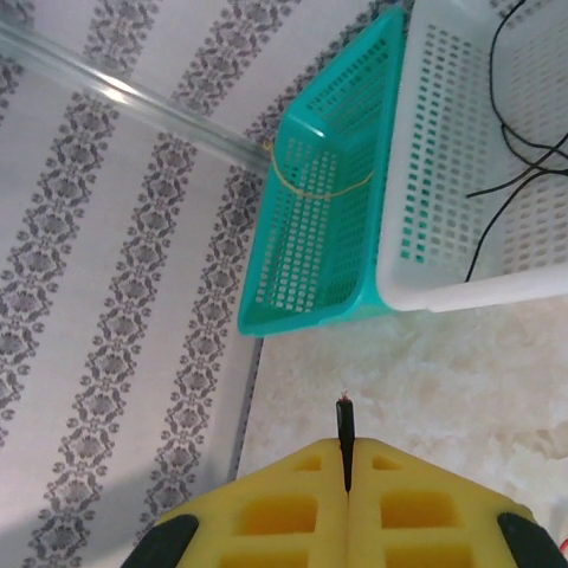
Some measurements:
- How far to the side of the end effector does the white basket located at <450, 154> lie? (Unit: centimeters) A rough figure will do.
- right by 10 centimeters
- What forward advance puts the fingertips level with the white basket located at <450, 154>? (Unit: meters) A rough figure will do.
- 0.37 meters
